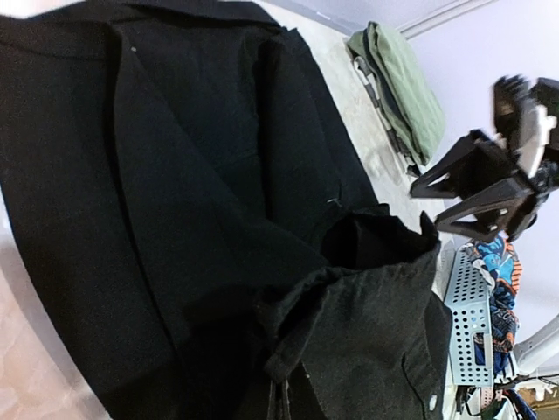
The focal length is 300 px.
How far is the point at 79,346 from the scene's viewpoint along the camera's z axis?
0.083 meters

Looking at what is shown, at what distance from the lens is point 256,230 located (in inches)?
5.85

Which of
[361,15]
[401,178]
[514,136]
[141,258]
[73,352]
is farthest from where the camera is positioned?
[361,15]

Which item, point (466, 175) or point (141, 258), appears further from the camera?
point (466, 175)

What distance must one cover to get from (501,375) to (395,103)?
1.693ft

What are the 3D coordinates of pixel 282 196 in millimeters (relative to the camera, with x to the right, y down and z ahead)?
(3, -5, 171)

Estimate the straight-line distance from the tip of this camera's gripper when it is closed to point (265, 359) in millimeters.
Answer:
14

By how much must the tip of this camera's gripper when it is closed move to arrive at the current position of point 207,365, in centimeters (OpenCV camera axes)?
(-3.1, 1.7, 2.2)

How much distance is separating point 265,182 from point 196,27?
0.107 m

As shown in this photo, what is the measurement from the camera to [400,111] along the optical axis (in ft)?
1.233

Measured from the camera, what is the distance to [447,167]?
0.740ft

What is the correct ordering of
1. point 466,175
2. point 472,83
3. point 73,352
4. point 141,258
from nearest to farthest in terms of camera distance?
point 73,352 < point 141,258 < point 466,175 < point 472,83

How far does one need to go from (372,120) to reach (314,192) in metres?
0.237

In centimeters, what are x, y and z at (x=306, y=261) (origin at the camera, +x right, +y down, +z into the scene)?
(1.6, 3.1, 16.2)

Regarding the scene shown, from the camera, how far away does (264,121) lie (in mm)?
176

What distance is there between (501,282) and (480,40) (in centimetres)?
53.0

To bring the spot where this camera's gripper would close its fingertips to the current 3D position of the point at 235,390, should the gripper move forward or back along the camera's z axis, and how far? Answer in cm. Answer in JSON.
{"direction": "forward", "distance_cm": 2.6}

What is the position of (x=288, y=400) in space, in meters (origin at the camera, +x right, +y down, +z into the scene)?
(0.003, 0.047, 0.062)

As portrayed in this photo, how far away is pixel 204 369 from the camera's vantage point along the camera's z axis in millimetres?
113

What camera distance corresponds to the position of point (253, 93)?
0.588ft

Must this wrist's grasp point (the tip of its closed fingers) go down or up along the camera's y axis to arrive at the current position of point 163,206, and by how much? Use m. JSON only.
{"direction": "up", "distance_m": 0.052}

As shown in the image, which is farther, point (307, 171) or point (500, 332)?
point (500, 332)

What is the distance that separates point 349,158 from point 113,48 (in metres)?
0.189

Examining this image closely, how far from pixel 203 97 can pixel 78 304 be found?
0.383 ft

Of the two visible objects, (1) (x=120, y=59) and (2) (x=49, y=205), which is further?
(1) (x=120, y=59)

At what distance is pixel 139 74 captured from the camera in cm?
11.9

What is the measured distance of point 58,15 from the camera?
93 millimetres
